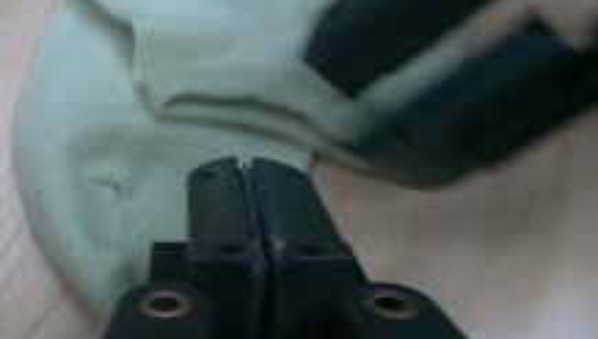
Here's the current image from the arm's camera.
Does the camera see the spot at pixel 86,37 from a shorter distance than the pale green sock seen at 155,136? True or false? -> False.
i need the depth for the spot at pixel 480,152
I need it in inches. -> Roughly 4.4 inches.
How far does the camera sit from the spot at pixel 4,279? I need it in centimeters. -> Roughly 11.9 centimeters from the viewpoint.
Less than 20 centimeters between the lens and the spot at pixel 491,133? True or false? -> True.
